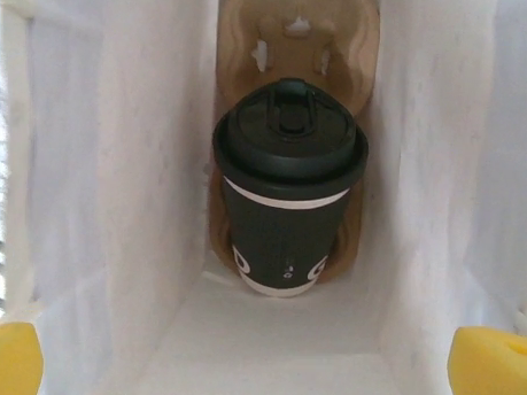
Tell me: which way should the gripper move sideways to avoid the satin black plastic lid @ (288, 141), left or right?
left

Okay, so there's the white paper bag @ (105, 124). Is the takeout coffee @ (283, 227) closer to the camera than that, or farther?
farther

Which direction, right or left, gets the satin black plastic lid @ (288, 141) over to the white paper bag @ (105, 124)?
left

To get to the white paper bag @ (105, 124), must the brown pulp-card tray @ (300, 21) move right or left in the picture?
left

Express, in the camera's frame, the shift needed to bring the takeout coffee @ (283, 227) to the location of the satin black plastic lid @ (288, 141): left/right, up/down, forward/back. (in millimeters) A rough figure will do.
right 2 mm, up 47 mm, back 14 mm

For the takeout coffee @ (283, 227) to reach the white paper bag @ (105, 124), which vertical direction in the image does it need to move?
up

Assuming the takeout coffee @ (283, 227) stays put, should the brown pulp-card tray @ (300, 21) be carried down or up in the picture to reach it?
down

